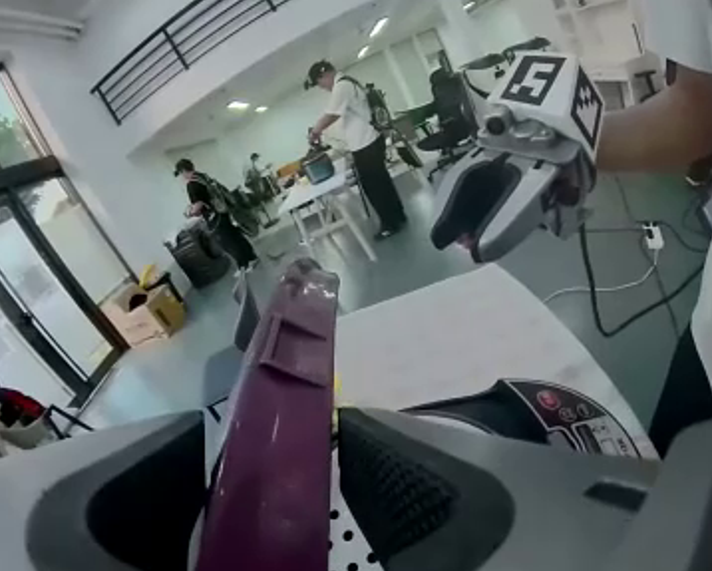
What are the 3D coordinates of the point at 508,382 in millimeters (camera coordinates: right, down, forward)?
(156, 97, 301)

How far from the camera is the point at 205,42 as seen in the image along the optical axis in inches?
121.06

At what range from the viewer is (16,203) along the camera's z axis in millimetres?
1869

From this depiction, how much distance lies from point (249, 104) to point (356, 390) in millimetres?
6236

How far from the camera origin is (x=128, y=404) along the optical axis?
2152mm

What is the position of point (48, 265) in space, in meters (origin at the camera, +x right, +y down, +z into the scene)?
(-3.373, -0.179, 2.228)

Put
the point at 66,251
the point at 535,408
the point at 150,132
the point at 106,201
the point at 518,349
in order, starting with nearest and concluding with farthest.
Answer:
the point at 535,408, the point at 518,349, the point at 66,251, the point at 106,201, the point at 150,132

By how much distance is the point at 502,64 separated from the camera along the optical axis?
3.074m

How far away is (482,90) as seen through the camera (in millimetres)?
3248

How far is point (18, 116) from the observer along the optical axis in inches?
77.08

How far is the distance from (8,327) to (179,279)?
95.67 inches

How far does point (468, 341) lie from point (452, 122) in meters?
3.416

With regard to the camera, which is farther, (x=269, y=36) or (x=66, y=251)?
(x=269, y=36)

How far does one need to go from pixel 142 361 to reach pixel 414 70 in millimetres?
9048

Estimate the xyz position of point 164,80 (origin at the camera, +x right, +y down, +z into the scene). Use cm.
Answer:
(-264.7, -307.3, 322.6)

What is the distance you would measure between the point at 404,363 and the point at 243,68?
14.636 ft

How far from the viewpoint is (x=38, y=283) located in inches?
81.19

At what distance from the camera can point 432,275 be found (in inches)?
88.76

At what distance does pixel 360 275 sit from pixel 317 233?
1.702 feet

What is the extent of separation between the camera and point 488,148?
27.3 centimetres

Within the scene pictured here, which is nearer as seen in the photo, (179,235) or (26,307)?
(26,307)

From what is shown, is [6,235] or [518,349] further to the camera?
[6,235]

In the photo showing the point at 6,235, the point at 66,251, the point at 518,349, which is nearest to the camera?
the point at 518,349
